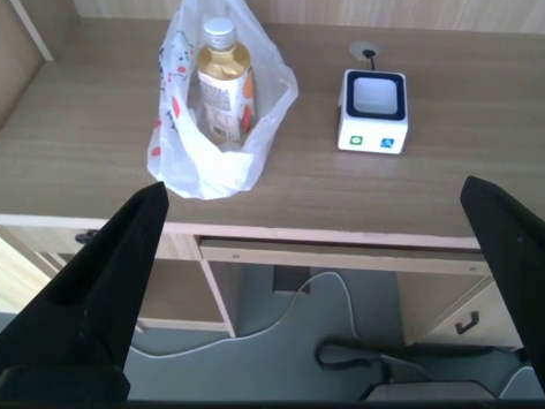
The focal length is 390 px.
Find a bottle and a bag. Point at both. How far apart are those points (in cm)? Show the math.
Bottle: at (225, 70), depth ≈ 48.1 cm
Bag: at (206, 172), depth ≈ 47.7 cm
Difference in the image plane ≈ 12.9 cm
Depth difference = 48.1 − 47.7 = 0.4 cm
Total distance = √(difference in the image plane² + depth difference²) = √(12.9² + 0.4²) = 12.9 cm
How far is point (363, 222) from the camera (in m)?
0.516
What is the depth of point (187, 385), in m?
1.057
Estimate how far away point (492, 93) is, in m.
0.663
